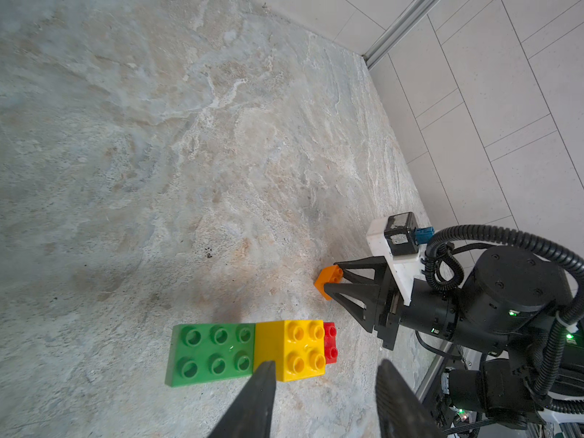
the yellow square brick at pixel x=289, y=342 length: 45 millimetres.
point-to-point distance the long green brick at pixel x=211, y=352–the yellow square brick at pixel x=289, y=342: 48 millimetres.
